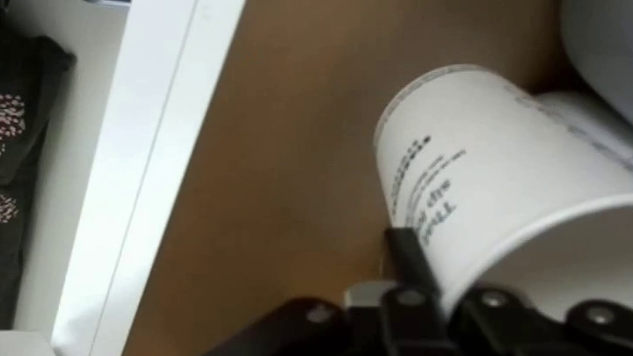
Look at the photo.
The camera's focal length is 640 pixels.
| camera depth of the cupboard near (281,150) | 23 cm. |
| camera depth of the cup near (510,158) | 16 cm. |
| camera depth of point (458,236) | 15 cm. |
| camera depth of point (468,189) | 16 cm. |
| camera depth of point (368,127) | 27 cm. |
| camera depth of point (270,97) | 21 cm. |
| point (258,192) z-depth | 24 cm. |
